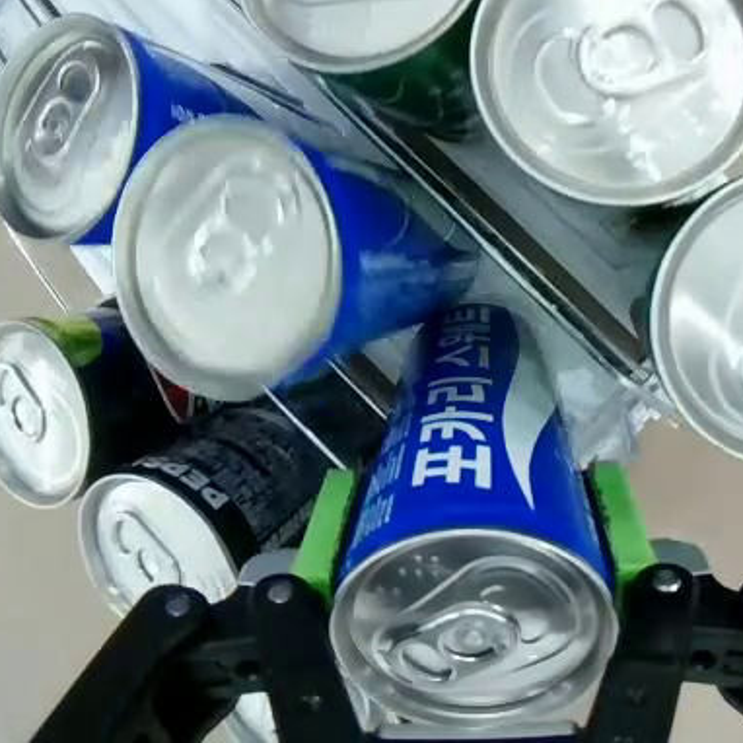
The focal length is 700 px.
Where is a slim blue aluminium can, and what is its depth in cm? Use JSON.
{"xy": [471, 607], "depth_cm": 10.4}
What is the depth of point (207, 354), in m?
0.12
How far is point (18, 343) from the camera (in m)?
0.16
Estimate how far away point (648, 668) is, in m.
0.08
